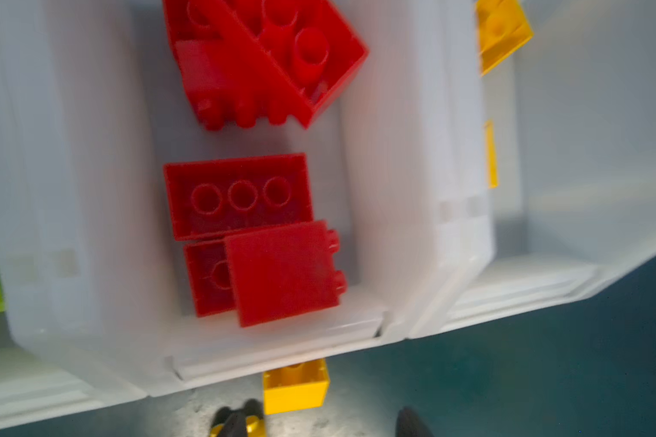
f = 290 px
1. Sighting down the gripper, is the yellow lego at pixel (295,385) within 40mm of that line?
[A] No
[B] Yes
[B]
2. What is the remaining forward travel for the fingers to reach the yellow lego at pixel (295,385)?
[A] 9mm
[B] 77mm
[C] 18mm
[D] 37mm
[D]
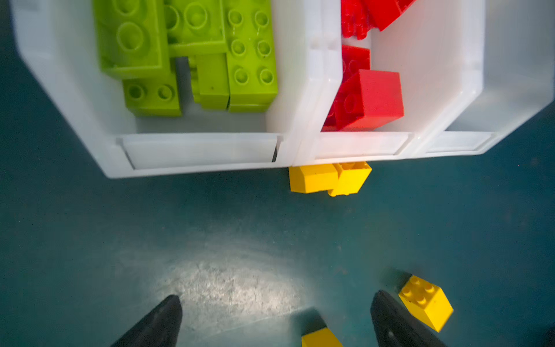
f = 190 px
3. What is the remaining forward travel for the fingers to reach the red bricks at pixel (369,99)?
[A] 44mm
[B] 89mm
[B]
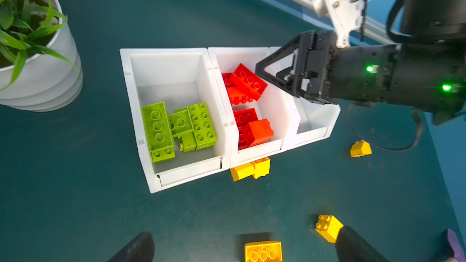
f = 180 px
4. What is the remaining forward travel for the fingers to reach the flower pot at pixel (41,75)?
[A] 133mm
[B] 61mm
[A]
